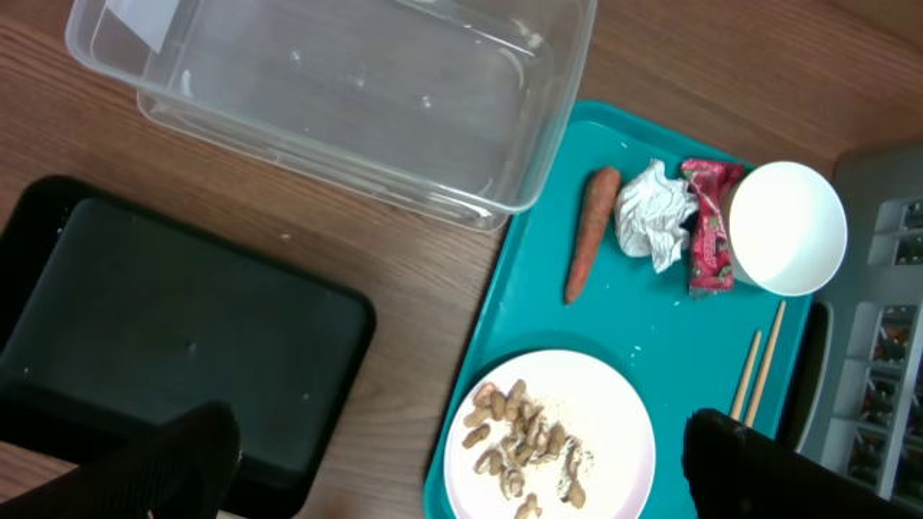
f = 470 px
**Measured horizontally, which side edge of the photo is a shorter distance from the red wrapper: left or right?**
Right

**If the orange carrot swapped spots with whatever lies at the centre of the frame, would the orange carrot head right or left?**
Left

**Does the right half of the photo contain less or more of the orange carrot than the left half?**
More

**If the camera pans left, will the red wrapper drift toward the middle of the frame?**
No

